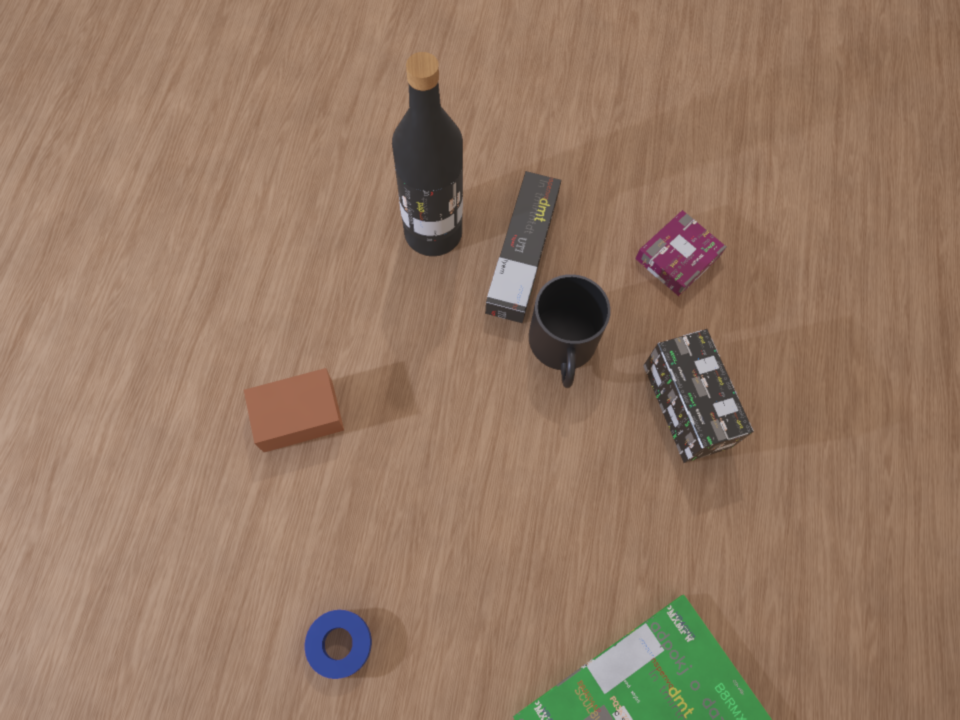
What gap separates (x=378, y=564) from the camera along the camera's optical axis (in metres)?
0.840

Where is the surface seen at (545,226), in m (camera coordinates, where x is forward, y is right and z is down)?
(0.952, 0.082, -0.166)

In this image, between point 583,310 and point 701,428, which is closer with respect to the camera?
point 701,428

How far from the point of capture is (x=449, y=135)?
2.579ft

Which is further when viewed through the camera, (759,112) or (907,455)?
(759,112)

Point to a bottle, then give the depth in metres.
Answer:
[428, 164], 0.795 metres

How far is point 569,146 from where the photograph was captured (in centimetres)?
103.9

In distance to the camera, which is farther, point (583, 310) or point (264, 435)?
point (583, 310)

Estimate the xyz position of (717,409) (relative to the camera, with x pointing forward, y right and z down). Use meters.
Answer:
(0.834, 0.259, 0.054)

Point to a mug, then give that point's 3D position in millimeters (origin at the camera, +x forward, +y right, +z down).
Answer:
(570, 320), at (944, 112, -49)

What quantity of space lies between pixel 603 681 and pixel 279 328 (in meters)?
0.546

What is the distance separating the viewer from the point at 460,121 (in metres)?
1.049

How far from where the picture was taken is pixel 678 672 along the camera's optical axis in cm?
79.7

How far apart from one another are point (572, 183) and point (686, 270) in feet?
0.641

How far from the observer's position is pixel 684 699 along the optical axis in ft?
2.586

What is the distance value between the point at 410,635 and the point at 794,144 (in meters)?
0.812

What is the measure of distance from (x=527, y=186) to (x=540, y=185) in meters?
0.017

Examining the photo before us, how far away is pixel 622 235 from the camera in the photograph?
99.2cm

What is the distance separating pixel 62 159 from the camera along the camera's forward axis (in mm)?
1013
